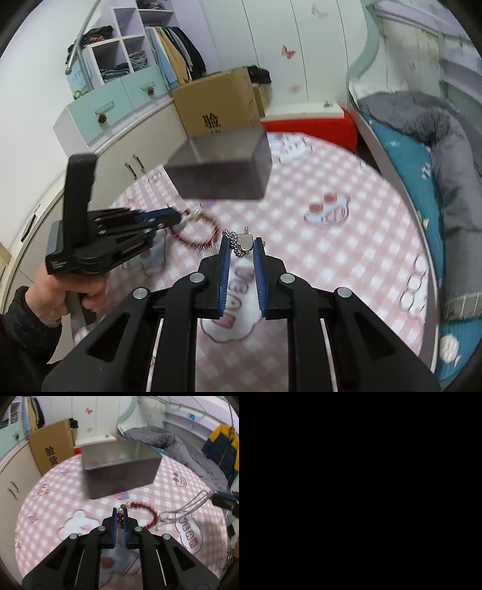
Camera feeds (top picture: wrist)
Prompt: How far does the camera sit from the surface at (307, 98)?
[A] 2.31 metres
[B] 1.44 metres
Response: B

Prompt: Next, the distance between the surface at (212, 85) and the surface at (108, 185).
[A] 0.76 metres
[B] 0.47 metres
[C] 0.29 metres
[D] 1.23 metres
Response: A

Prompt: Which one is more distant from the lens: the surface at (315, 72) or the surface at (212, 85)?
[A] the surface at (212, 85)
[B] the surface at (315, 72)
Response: B

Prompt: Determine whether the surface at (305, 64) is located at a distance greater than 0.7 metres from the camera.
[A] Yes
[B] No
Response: A

